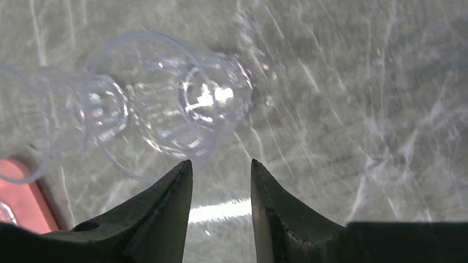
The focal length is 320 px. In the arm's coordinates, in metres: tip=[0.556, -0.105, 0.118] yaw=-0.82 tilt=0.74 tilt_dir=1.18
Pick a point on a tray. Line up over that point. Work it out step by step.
Tray: at (6, 196)
Going straight down, the gripper lands at: (273, 127)
Offset right in the picture ≈ -0.315 m
Offset up in the picture ≈ -0.104 m
Picture right, in the arm's axes = (cos(yaw), sin(yaw)) = (cos(-0.82), sin(-0.82)) = (0.682, -0.731)
Picture up, in the arm's axes = (-sin(yaw), cos(yaw)) = (0.731, 0.682)
Move = offset right * picture right + offset up * picture up = -0.315 * (0.682, -0.731) + (-0.104) * (0.731, 0.682) = (-0.291, 0.159) m
Goal = tip + move = (0.556, -0.105) + (-0.291, 0.159) = (0.265, 0.054) m
Length of the move = sqrt((-0.291)^2 + 0.159^2) = 0.332 m
Lined up to begin with (within 0.02 m)? 0.332 >= 0.02, so no
